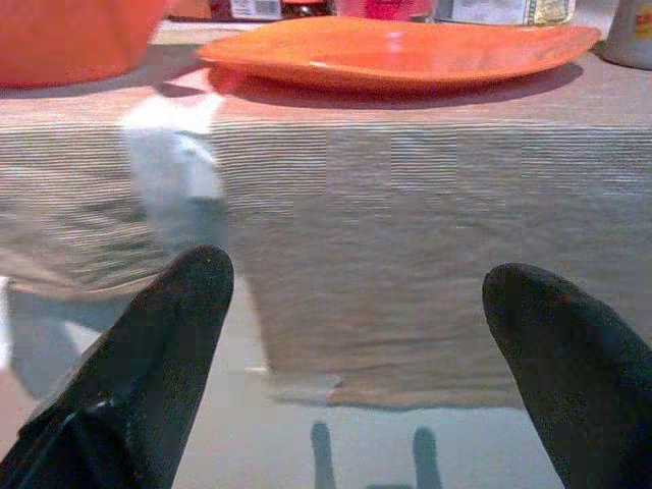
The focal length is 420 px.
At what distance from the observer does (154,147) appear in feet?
0.560

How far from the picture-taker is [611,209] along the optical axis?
0.173 meters

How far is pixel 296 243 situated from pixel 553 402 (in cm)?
13.6

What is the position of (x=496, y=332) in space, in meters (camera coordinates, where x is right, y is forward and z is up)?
(0.039, 0.099, -0.021)

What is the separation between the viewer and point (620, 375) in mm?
61

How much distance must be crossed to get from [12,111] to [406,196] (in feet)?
0.576

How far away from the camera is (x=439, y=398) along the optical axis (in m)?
0.275

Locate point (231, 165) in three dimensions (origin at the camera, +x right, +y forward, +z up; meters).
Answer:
(-0.042, 0.173, 0.033)

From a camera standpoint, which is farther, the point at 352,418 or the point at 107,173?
the point at 352,418

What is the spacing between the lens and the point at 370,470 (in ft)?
1.141

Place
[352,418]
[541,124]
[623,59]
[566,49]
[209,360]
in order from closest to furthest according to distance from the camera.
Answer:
[209,360], [541,124], [566,49], [623,59], [352,418]

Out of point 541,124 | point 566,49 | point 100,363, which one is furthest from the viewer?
point 566,49

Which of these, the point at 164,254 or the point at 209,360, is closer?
the point at 209,360

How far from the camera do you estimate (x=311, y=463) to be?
1.143ft

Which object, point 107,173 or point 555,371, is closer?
point 555,371

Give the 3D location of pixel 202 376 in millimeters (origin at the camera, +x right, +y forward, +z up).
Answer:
(-26, 84, -27)

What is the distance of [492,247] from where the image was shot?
18.9cm

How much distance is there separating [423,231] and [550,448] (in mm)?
117

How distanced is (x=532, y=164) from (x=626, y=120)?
0.125 ft

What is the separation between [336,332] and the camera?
0.237 metres

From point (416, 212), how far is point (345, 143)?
44 millimetres

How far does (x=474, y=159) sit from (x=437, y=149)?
0.051 ft

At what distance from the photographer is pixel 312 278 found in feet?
0.687
